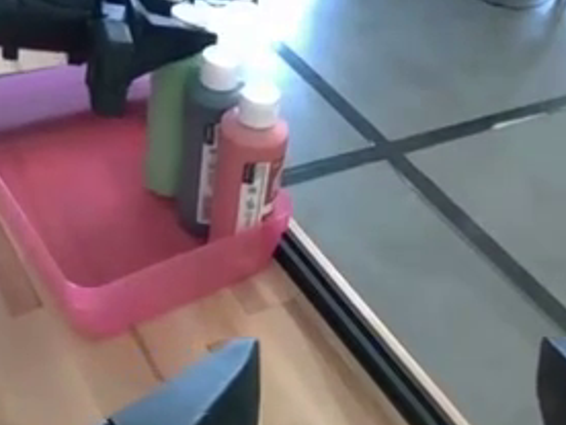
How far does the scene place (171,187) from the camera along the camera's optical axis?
0.59 m

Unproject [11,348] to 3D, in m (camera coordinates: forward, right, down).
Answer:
(0.482, -0.189, 0.095)

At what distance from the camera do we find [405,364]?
1.632 feet

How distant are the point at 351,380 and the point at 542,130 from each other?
2.19 m

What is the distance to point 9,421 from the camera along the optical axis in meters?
0.44

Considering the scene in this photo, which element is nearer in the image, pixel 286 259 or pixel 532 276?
pixel 286 259

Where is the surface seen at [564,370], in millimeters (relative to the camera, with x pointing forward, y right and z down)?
(89, 40, 22)

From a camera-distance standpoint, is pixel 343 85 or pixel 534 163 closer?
pixel 534 163

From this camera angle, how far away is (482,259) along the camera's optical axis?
6.126 feet

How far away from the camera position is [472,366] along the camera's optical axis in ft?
5.18

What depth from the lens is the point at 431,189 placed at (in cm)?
206.4

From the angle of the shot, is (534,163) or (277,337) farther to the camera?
(534,163)

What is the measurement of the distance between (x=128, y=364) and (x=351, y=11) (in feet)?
8.70

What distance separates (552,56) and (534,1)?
55.6 centimetres

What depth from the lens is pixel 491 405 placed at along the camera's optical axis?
1504 millimetres

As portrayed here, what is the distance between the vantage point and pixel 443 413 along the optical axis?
46.7cm

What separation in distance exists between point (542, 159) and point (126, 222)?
200.5 centimetres

